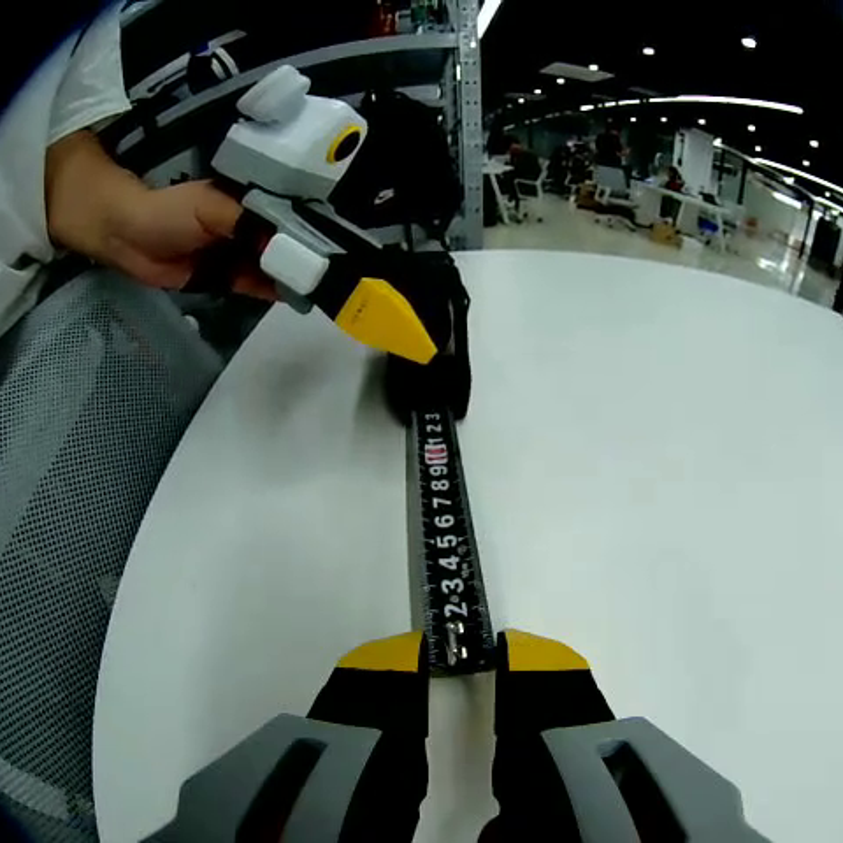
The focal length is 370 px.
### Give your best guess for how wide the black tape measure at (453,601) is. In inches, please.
Just about 1.0 in.

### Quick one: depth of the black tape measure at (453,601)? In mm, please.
122 mm or so.

